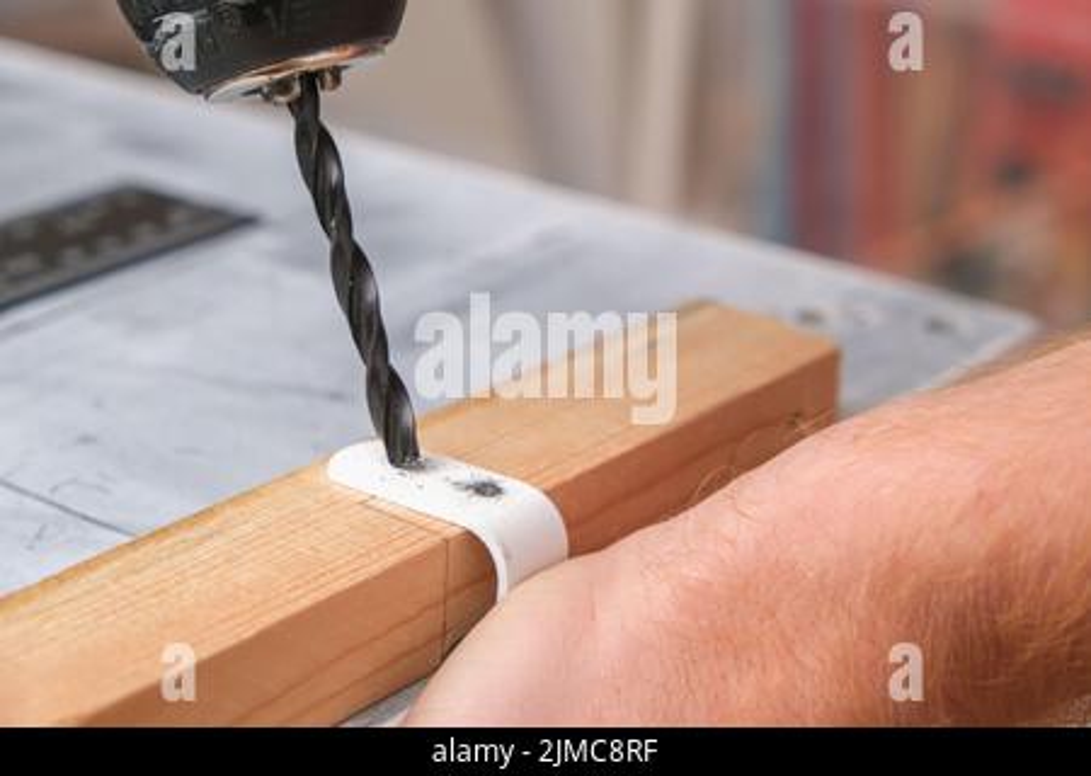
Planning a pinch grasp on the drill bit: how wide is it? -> Around 0.7 centimetres across.
